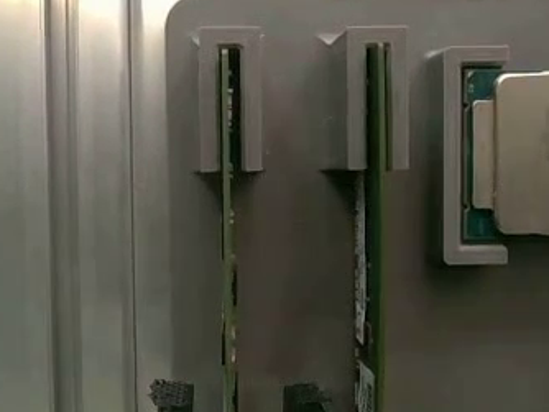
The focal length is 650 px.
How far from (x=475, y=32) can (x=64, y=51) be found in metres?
0.118

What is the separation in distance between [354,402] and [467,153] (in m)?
0.076

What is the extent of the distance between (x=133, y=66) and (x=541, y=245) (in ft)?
0.419

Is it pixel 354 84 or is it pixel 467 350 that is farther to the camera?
pixel 467 350

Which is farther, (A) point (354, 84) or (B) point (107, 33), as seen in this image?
(B) point (107, 33)

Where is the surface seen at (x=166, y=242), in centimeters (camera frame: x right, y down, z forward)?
(-3.1, 1.0, 18.6)

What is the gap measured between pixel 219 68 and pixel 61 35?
57mm

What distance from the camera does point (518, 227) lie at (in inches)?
6.97

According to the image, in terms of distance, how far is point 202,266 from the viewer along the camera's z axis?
0.597 feet

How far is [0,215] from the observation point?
182 millimetres

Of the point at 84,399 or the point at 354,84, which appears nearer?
the point at 354,84

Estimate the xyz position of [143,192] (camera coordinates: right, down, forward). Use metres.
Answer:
(-0.038, -0.004, 0.186)

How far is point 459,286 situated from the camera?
19.0cm

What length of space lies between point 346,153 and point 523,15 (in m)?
0.072

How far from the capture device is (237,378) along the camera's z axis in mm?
183

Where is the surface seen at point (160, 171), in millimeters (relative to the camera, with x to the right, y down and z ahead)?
(-33, -10, 185)

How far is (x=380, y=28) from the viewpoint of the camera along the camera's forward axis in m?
0.160

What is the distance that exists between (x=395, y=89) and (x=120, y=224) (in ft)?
0.280

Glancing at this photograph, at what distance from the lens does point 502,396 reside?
19.4 cm

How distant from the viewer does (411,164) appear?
0.186m

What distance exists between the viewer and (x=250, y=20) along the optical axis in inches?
7.10
